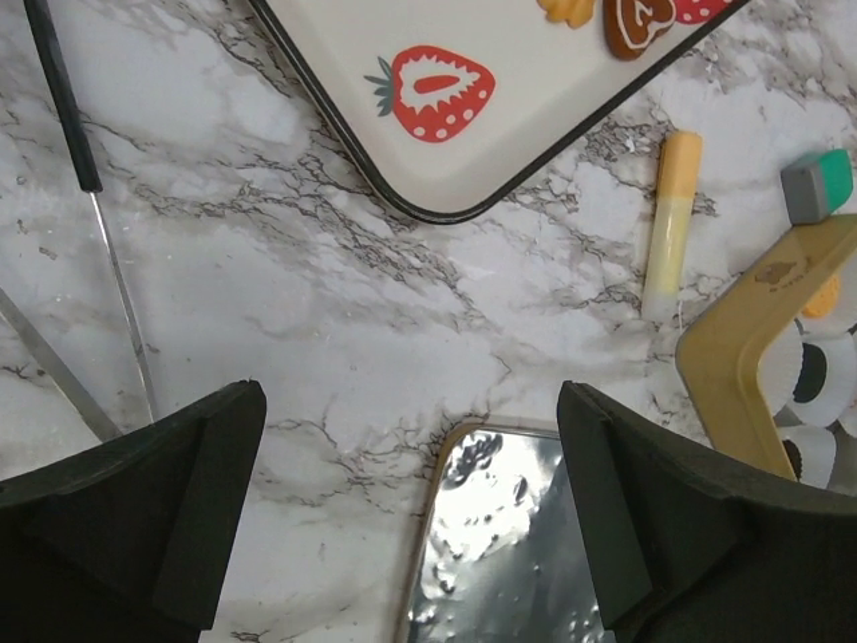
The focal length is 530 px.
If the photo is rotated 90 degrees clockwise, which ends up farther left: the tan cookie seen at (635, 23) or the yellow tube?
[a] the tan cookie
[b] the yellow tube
[b] the yellow tube
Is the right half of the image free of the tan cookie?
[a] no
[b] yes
[a] no
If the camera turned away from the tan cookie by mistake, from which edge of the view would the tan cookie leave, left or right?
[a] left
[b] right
[b] right
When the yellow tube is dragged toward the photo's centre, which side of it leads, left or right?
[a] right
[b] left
[b] left
